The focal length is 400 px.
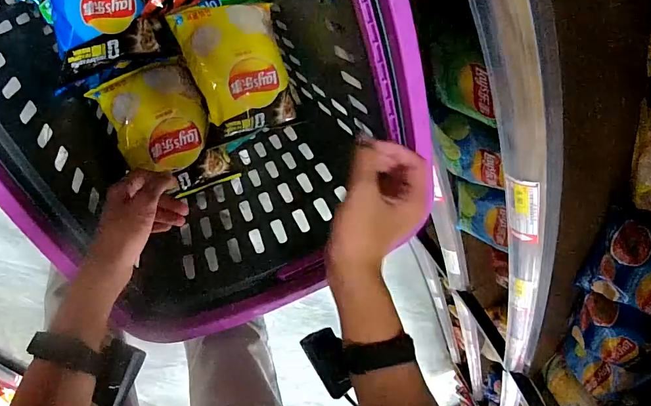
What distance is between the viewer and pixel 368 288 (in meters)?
0.34

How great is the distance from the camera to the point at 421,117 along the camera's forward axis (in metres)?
0.41

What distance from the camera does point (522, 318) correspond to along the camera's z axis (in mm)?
572

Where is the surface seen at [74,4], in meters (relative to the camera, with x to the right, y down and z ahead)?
(-0.270, -0.237, 0.353)

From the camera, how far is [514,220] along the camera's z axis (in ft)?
1.34

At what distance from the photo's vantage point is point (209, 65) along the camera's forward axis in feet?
1.71

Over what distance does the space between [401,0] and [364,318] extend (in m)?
0.28

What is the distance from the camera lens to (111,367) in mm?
300

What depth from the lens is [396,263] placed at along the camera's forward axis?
138.1 cm

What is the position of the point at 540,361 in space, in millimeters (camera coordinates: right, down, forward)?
(478, 319, 727)

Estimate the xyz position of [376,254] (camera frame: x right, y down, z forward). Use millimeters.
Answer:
(44, 44, 345)

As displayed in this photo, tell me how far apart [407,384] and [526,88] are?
0.844 feet

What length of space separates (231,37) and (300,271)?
1.115 feet

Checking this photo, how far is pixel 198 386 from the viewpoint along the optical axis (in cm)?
51.5

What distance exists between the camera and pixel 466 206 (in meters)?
0.64

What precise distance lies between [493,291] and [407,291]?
0.68 meters
